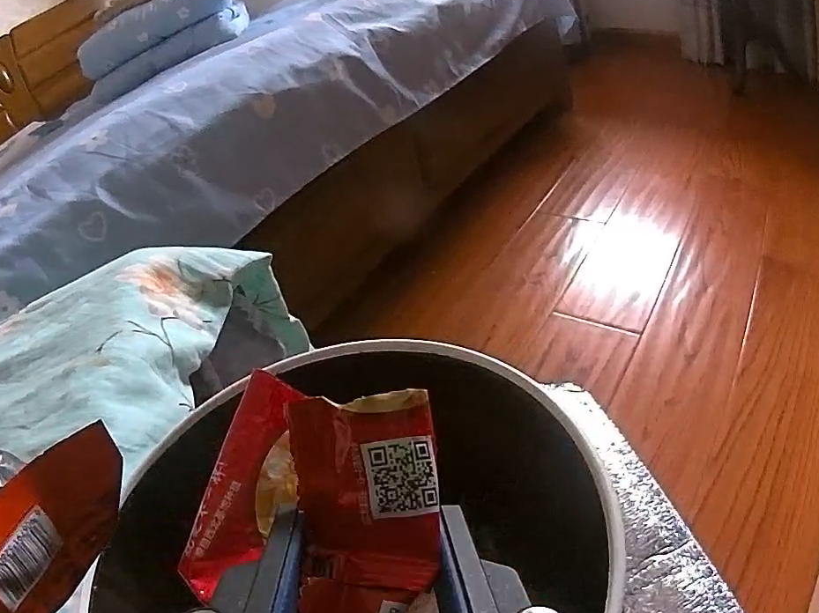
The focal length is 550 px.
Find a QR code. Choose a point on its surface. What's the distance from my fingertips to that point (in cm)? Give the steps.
Where the fingertips would meet: pixel (367, 531), depth ≈ 12.9 cm
QR code: pixel (398, 465), depth ≈ 10.8 cm
Ahead = object depth − fingertip depth = 10.8 − 12.9 = -2.1 cm
Right of the fingertips ≈ 0.6 cm
Down from the fingertips ≈ -2.0 cm
Distance = √(ahead² + right² + down²) = √((-2.1)² + 0.6² + (-2.0)²) = 3.0 cm
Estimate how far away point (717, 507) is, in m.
0.539
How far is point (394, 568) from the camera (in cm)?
10.4
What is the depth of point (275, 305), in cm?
46.4
